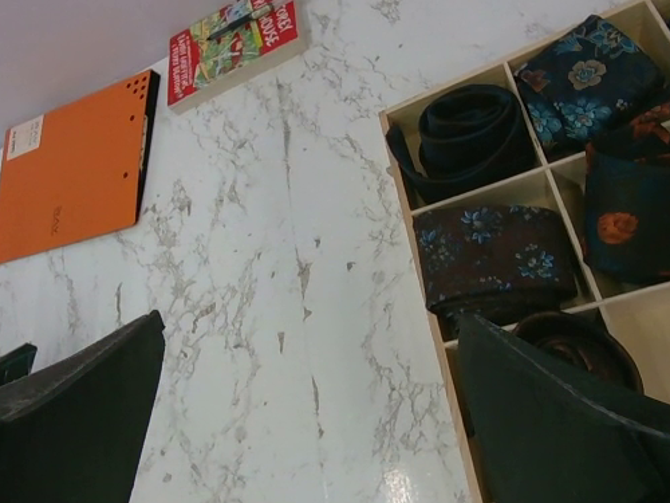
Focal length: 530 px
What depth would a depth sensor at the camera report for point x=381, y=378, in centimeters? Digits only.
44.5
What's the distance to point x=367, y=278 from the camera position, in centimeters? Digits only.
48.3
Compute the depth of point x=181, y=478 in camera coordinates. Answer in centimeters. Digits only.
49.5
How far does the camera sit from point x=8, y=105, in centimeters? Digits only.
79.1
What's the range from the camera to point x=318, y=435, in centimeters? Digits only.
45.1
Checking: how far is point x=307, y=204 from my camera right now, in centimeters? Digits only.
54.2
